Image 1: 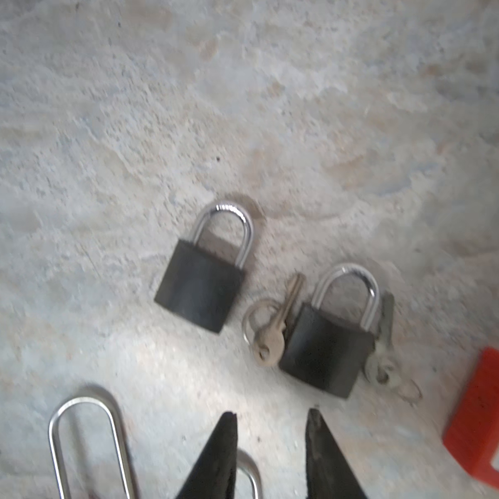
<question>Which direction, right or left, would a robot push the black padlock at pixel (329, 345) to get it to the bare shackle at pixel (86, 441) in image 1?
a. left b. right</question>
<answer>a.</answer>
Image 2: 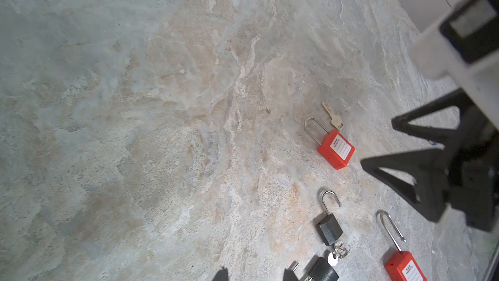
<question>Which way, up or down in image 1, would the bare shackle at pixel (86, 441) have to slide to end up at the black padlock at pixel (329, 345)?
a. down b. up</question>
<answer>b.</answer>
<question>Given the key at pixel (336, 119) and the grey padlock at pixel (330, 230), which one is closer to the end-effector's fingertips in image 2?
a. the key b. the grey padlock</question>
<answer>b.</answer>
